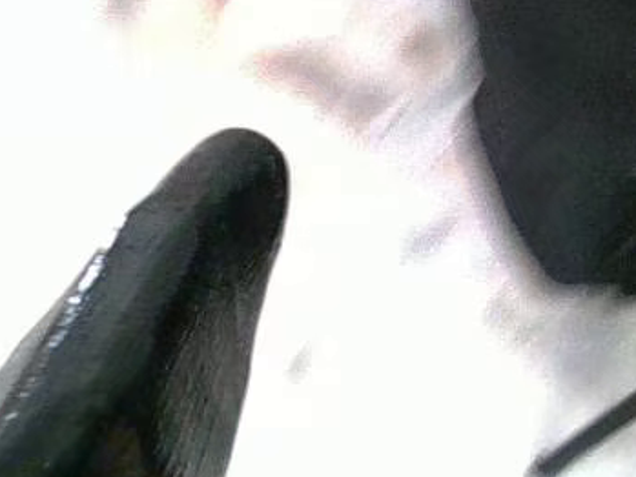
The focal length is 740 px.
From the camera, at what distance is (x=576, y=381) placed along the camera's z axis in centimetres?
79.9

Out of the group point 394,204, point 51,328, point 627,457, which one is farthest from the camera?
point 394,204

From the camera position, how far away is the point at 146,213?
0.076m

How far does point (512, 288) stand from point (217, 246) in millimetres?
841

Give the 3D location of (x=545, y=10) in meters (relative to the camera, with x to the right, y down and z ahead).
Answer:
(0.262, -0.262, 0.803)

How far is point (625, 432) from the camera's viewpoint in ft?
2.481

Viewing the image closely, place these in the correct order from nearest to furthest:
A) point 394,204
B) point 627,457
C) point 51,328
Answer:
point 51,328, point 627,457, point 394,204

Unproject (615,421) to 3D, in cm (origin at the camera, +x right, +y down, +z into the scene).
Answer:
(26.8, 16.5, 65.6)

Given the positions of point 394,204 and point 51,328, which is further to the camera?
point 394,204

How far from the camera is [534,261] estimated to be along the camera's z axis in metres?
0.833

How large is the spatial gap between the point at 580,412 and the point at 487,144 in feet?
0.995

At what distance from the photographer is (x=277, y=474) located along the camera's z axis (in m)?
0.803

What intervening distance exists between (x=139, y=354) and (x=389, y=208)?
925 millimetres

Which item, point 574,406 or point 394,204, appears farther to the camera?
point 394,204

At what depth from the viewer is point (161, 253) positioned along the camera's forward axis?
70 millimetres

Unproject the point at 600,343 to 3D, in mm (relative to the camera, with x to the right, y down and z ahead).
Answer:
(320, 119, 818)

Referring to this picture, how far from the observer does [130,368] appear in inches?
2.42

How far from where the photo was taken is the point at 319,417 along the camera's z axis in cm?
82.9

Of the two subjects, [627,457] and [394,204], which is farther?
[394,204]

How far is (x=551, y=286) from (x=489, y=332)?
90 mm

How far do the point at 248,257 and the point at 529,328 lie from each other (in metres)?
0.807

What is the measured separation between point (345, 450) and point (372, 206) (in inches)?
12.76

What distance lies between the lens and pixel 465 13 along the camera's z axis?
819mm
